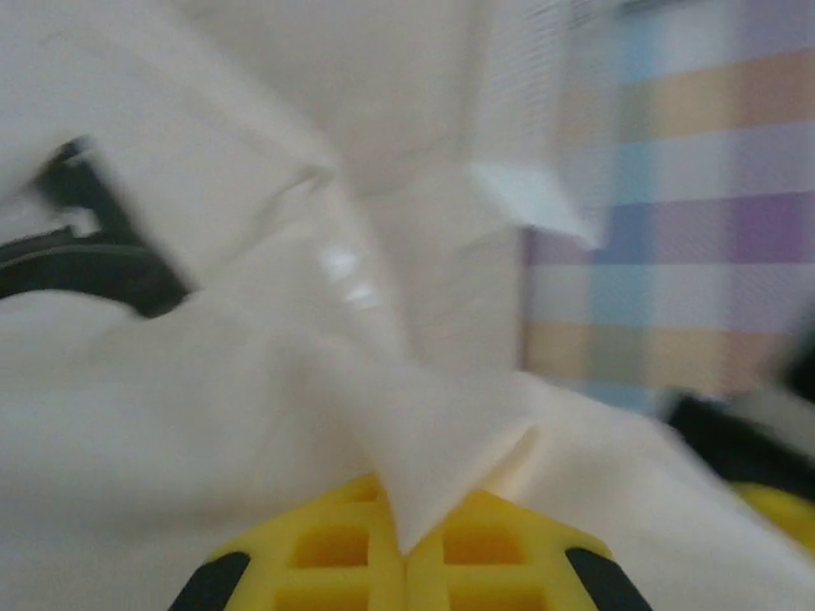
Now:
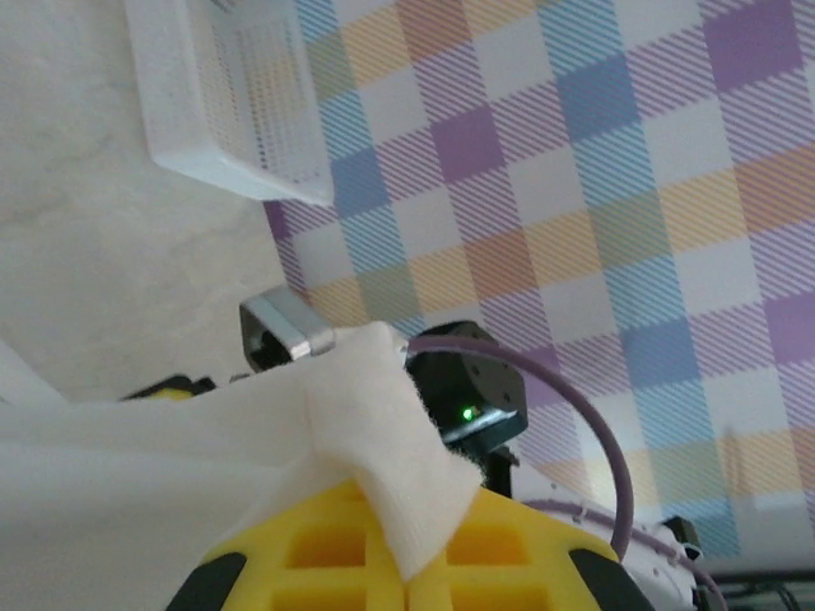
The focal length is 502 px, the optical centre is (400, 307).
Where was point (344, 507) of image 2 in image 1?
on the gripper
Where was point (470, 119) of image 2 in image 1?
[786, 202]
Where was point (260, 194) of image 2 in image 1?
[536, 216]
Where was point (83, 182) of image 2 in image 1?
[421, 173]
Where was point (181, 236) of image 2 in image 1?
[467, 242]
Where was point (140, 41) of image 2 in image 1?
[494, 56]
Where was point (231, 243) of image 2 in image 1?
[497, 260]
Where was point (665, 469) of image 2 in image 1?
out of view
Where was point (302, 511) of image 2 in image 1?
on the gripper
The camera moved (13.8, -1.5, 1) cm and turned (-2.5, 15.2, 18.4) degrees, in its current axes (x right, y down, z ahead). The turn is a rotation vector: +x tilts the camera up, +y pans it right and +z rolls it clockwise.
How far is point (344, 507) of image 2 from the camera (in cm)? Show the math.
In image 1: it moves with the camera, so can't triangulate
Depth ≈ 7.5 cm
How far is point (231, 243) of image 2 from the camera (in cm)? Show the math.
In image 1: (497, 260)
Lens distortion: small
Without the rotation = (497, 260) rotated by (2.5, -15.2, -18.4) degrees = (342, 232)
Parallax in x = 342 − 231 = 111 px
Pixels from centre = 342 − 400 = -58 px
Depth = (focal length × move right − pixels from centre × move ahead) ÷ parallax = (502 × 13.8 − (-58) × 1) ÷ 111 = (6927.6 − (-58)) ÷ 111 = 6985.6 ÷ 111 = 62.9 cm
